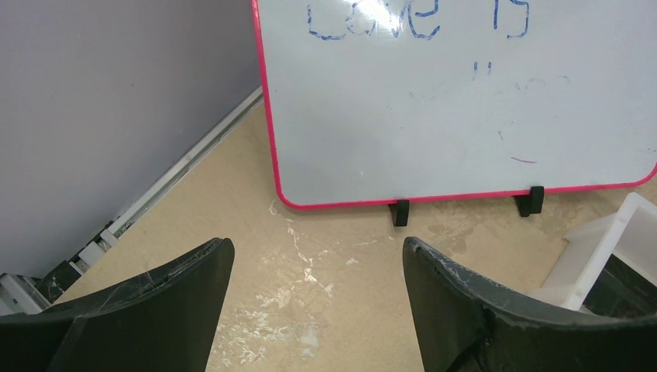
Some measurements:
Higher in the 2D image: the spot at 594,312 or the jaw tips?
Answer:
In the 2D image, the jaw tips appear higher than the spot at 594,312.
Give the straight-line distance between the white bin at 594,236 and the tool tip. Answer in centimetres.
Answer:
Around 31.7 centimetres to the white bin at 594,236.
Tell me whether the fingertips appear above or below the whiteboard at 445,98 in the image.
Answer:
The fingertips appear below the whiteboard at 445,98 in the image.
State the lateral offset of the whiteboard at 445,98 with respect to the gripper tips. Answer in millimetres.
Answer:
About 117 millimetres right.
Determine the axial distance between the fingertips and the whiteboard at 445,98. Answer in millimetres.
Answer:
Around 200 millimetres to go.
